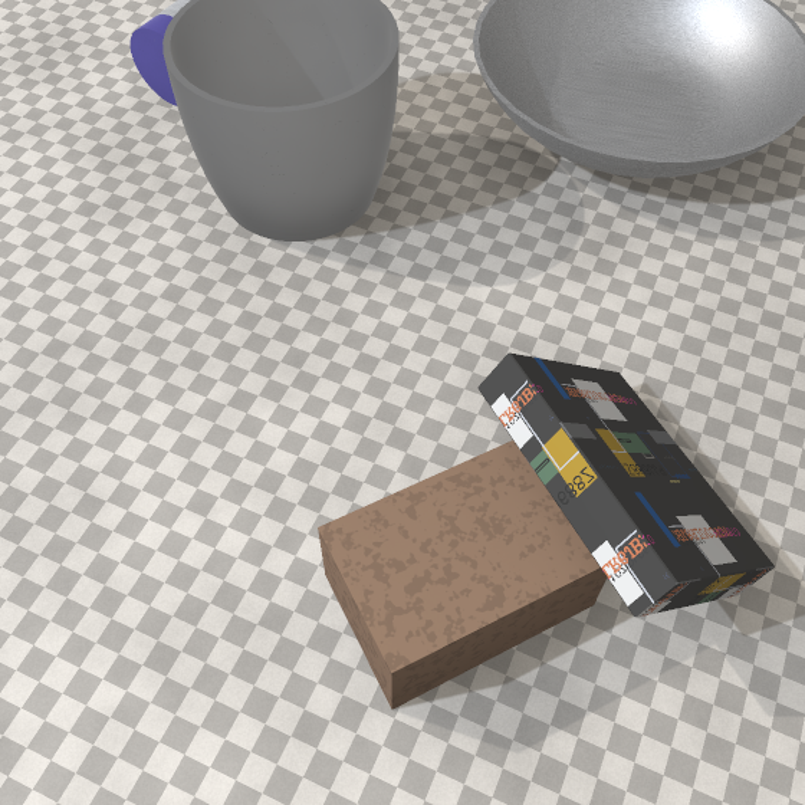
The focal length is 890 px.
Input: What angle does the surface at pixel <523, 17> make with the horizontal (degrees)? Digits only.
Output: 53
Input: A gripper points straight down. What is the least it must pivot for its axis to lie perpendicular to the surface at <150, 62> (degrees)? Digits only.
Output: 90
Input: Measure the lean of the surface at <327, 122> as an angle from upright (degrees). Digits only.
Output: 1
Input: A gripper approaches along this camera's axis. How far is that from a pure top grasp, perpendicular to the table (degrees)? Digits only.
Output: 34
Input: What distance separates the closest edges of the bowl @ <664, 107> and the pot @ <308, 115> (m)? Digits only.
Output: 0.049
